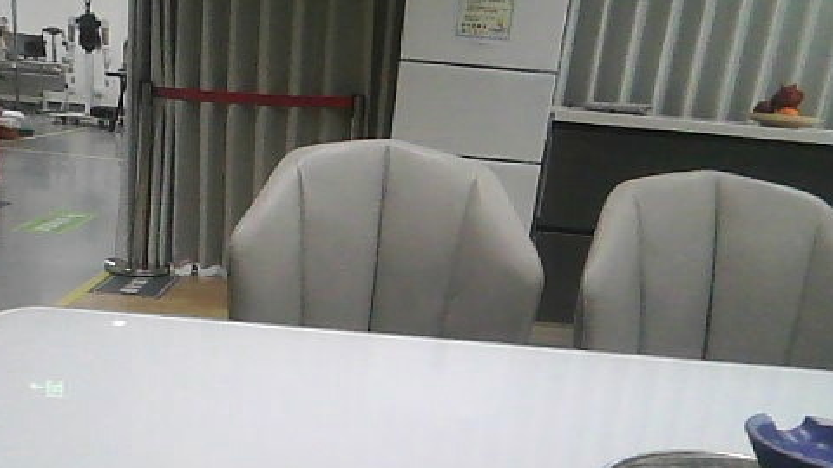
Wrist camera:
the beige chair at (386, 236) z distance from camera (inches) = 54.0
